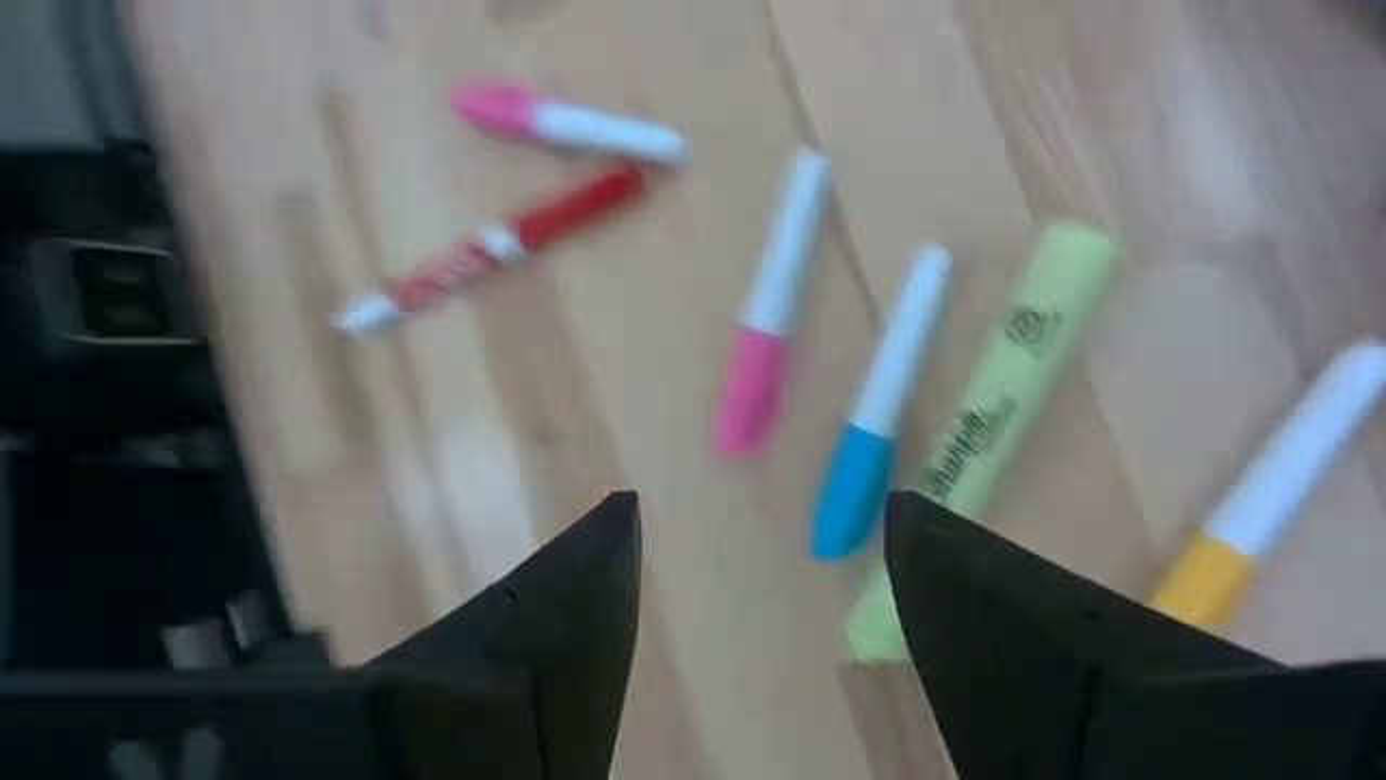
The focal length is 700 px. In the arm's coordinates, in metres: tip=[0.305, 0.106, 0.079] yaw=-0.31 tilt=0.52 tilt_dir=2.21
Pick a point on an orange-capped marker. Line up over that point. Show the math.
Orange-capped marker: pixel (1270, 488)
Spot straight below the gripper: (867, 444)
Gap right in the picture ~ 0.086 m
Gap up in the picture ~ -0.005 m
Picture right, in the arm's axes = (cos(yaw), sin(yaw)) = (cos(-0.31), sin(-0.31)) = (0.952, -0.305)
Picture up, in the arm's axes = (-sin(yaw), cos(yaw)) = (0.305, 0.952)
Move = gap right * picture right + gap up * picture up = 0.086 * (0.952, -0.305) + (-0.005) * (0.305, 0.952) = (0.080, -0.031) m
Target = tip + move = (0.305, 0.106) + (0.080, -0.031) = (0.385, 0.075) m
Length of the move = sqrt(0.080**2 + (-0.031)**2) = 0.086 m
Lined up already (within 0.02 m)? 0.086 >= 0.02, so no
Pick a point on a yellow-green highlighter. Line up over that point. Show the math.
Yellow-green highlighter: pixel (986, 423)
Spot straight below the gripper: (867, 444)
Gap right in the picture ~ 0.028 m
Gap up in the picture ~ 0.007 m
Picture right, in the arm's axes = (cos(yaw), sin(yaw)) = (cos(-0.31), sin(-0.31)) = (0.952, -0.305)
Picture up, in the arm's axes = (-sin(yaw), cos(yaw)) = (0.305, 0.952)
Move = gap right * picture right + gap up * picture up = 0.028 * (0.952, -0.305) + 0.007 * (0.305, 0.952) = (0.029, -0.002) m
Target = tip + move = (0.305, 0.106) + (0.029, -0.002) = (0.334, 0.104) m
Length of the move = sqrt(0.029**2 + (-0.002)**2) = 0.029 m
Lined up already (within 0.02 m)? 0.029 >= 0.02, so no
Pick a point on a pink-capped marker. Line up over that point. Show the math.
Pink-capped marker: pixel (767, 315)
Spot straight below the gripper: (867, 444)
Gap right in the picture ~ -0.028 m
Gap up in the picture ~ 0.034 m
Picture right, in the arm's axes = (cos(yaw), sin(yaw)) = (cos(-0.31), sin(-0.31)) = (0.952, -0.305)
Picture up, in the arm's axes = (-sin(yaw), cos(yaw)) = (0.305, 0.952)
Move = gap right * picture right + gap up * picture up = -0.028 * (0.952, -0.305) + 0.034 * (0.305, 0.952) = (-0.016, 0.041) m
Target = tip + move = (0.305, 0.106) + (-0.016, 0.041) = (0.289, 0.147) m
Length of the move = sqrt((-0.016)**2 + 0.041**2) = 0.044 m
Lined up already (within 0.02 m)? 0.044 >= 0.02, so no
